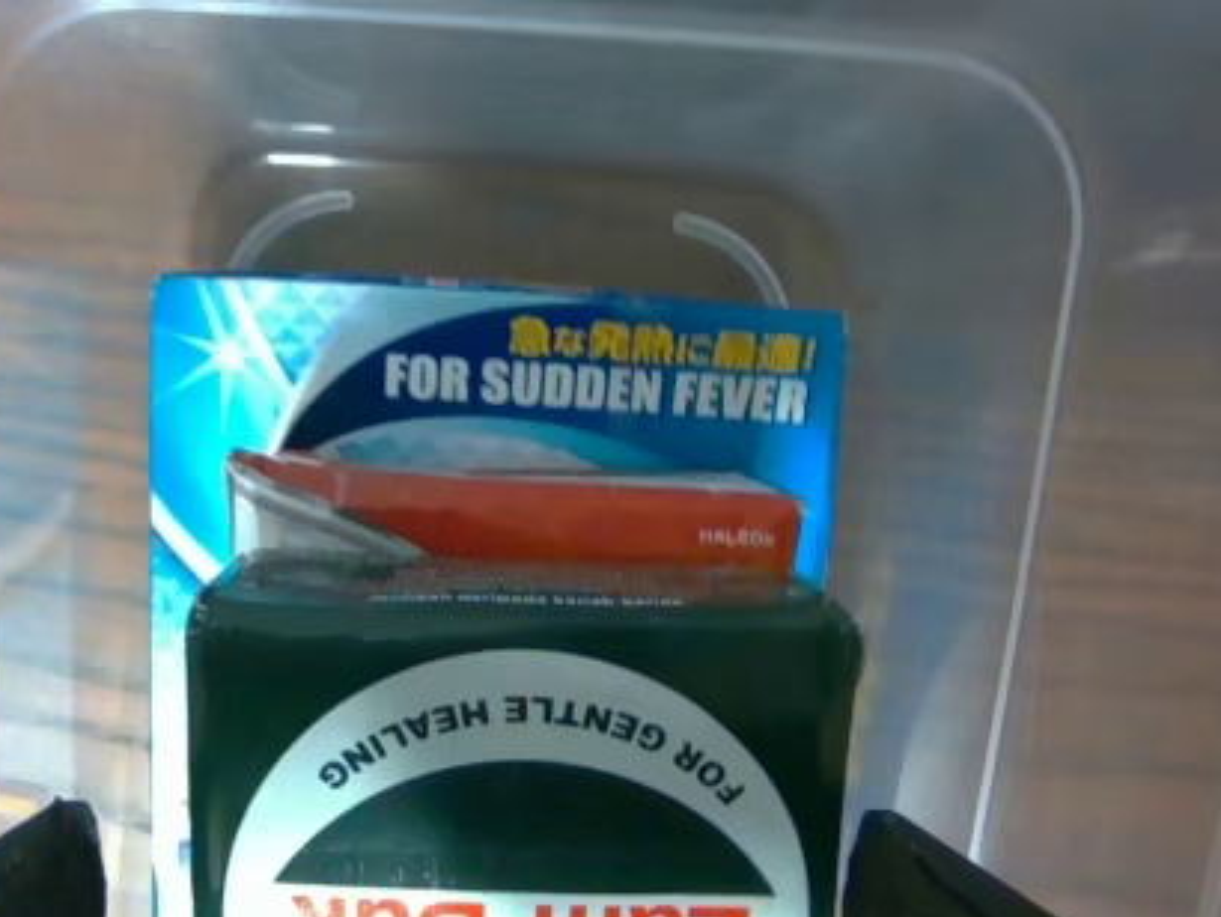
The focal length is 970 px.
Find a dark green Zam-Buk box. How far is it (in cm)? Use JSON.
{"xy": [519, 748], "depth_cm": 9.1}
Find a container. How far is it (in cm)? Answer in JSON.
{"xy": [1094, 192], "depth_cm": 16.5}
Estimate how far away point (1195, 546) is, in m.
0.177
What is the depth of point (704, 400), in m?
0.139
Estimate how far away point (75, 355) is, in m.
0.174
